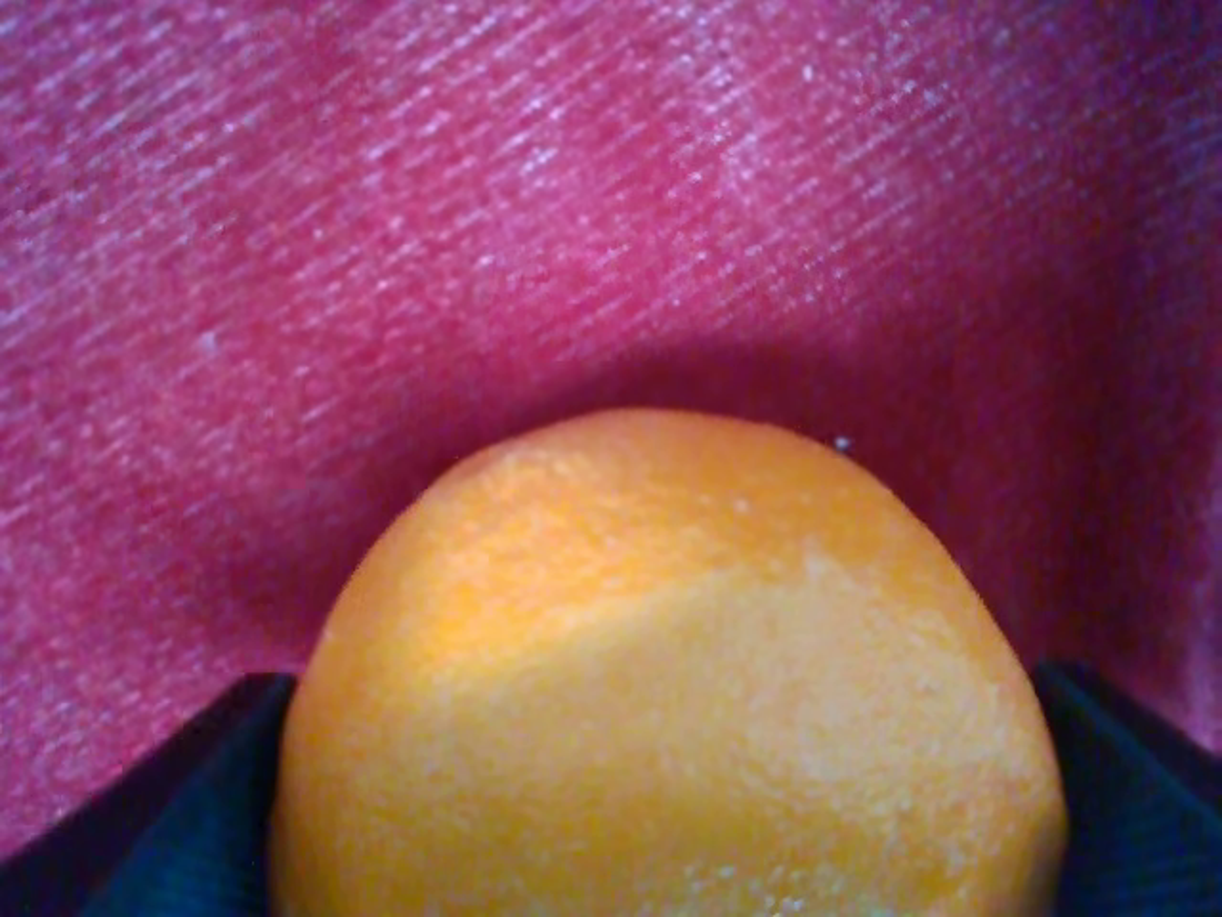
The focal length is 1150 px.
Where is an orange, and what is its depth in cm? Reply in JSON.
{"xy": [671, 671], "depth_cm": 8.3}
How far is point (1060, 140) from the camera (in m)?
0.12
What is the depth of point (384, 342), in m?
0.12
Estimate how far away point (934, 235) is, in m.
0.12
